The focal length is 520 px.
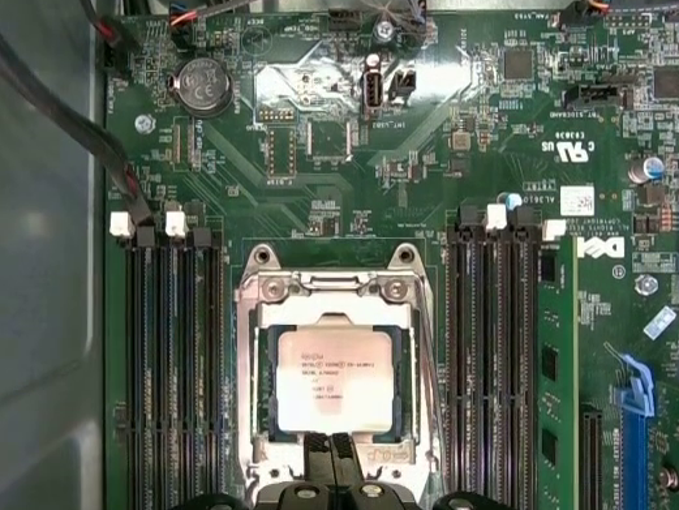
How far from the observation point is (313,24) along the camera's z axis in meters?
0.199

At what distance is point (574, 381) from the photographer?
17.2 centimetres

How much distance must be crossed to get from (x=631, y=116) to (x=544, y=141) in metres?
0.035

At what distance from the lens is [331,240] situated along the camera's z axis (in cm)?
20.0

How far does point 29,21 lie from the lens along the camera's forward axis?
150 millimetres

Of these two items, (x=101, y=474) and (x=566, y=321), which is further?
(x=101, y=474)

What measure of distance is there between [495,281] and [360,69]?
0.096 m

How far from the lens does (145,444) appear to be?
7.79 inches

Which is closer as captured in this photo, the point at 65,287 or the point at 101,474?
the point at 65,287

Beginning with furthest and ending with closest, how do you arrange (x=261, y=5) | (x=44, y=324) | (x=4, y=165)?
(x=261, y=5)
(x=44, y=324)
(x=4, y=165)

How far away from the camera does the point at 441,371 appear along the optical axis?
0.658ft

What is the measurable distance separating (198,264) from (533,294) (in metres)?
0.127

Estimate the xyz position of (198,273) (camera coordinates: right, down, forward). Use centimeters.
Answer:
(-5.4, 0.7, 19.6)

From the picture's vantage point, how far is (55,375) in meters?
0.167

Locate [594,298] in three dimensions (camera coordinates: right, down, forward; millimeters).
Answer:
(98, 16, 204)

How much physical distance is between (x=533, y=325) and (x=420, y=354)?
0.044m

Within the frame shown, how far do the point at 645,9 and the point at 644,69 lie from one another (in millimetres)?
23

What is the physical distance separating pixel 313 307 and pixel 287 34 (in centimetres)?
10.7

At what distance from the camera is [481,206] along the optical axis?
0.201 m

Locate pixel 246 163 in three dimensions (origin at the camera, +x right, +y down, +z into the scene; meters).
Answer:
(-0.036, -0.036, 0.199)

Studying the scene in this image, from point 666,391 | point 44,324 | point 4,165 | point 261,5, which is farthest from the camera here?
point 261,5

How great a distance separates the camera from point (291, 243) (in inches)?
7.87

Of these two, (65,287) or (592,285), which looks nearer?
(65,287)
